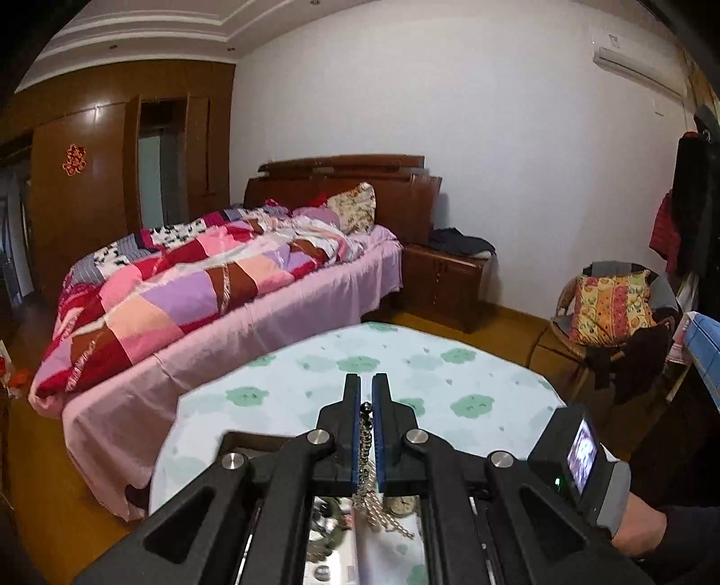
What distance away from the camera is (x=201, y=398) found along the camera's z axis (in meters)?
0.360

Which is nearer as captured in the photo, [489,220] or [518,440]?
[518,440]

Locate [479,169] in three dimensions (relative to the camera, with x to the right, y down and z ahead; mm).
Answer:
(796, -959, 1593)

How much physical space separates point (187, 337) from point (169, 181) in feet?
10.463

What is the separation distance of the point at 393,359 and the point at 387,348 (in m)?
0.032

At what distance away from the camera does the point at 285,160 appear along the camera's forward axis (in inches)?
96.72

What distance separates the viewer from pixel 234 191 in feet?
10.087

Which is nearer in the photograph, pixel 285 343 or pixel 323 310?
pixel 285 343

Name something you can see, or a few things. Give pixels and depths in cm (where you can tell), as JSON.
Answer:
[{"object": "bed", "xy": [203, 293], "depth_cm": 83.1}, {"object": "gold chain necklace", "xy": [366, 455]}, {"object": "patterned cushion", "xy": [612, 306]}]

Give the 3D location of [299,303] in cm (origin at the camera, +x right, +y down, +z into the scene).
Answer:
(-25.6, -2.7, 109.6)

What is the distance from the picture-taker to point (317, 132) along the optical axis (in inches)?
84.22

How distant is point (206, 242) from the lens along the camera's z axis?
1.120m

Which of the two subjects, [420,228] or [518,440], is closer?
[518,440]

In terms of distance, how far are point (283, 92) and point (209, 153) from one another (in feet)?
3.965

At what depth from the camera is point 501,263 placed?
1759 mm

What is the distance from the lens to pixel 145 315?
0.657 meters

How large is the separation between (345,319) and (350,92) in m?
1.958

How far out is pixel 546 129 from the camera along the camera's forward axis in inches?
48.21
